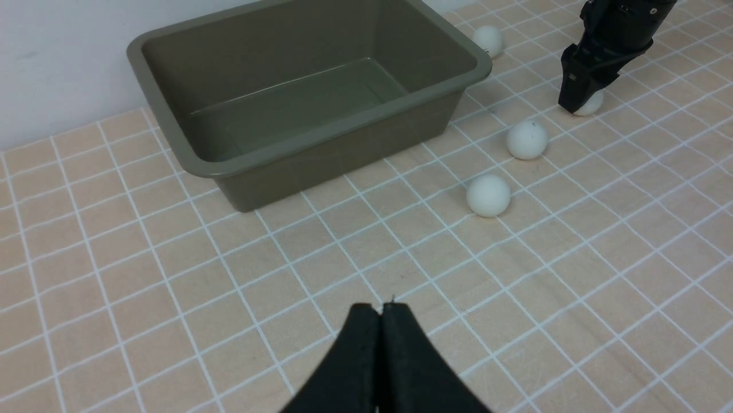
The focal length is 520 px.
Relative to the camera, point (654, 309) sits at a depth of 17.2 in.
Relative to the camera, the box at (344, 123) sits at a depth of 17.4 in.
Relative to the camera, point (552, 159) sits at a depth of 22.0 in.
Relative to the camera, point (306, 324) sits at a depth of 16.5 in.
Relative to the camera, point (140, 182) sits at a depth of 20.5 in.
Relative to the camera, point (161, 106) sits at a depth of 17.8 in.
